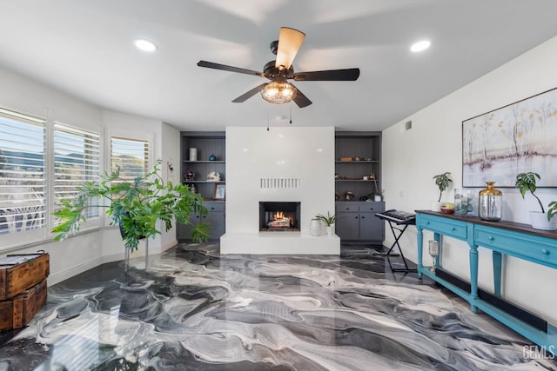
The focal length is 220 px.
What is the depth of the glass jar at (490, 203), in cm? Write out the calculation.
Edge pixels: (490, 181), (490, 221)
True size ≈ 37.2 cm
Size in pixels = 221 − 181 = 40 px
Distance from the camera = focal length × true size ÷ size in pixels = 220 × 37.2 ÷ 40 = 204.6 cm
